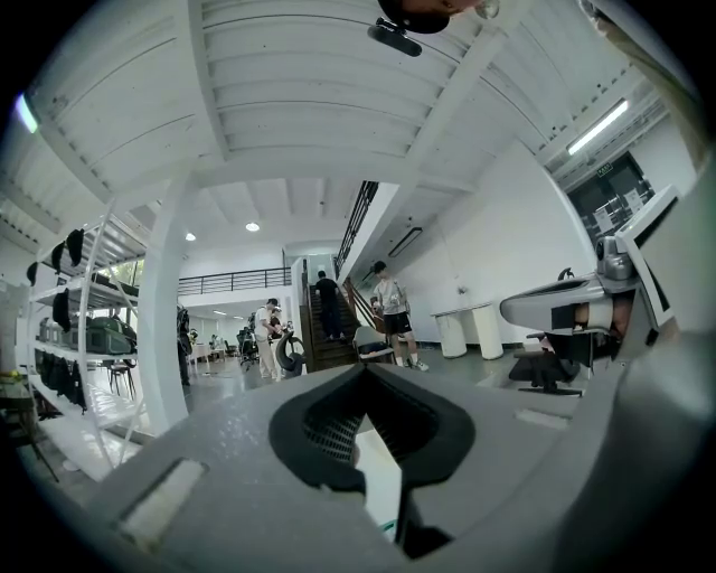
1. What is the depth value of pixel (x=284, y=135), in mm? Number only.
1225
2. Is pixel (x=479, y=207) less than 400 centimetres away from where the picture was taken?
Yes.
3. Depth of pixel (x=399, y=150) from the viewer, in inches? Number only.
62.9
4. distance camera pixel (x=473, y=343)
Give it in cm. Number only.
241.8
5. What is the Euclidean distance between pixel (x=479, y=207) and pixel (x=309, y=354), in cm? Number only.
357.8
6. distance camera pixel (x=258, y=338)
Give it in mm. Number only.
2676
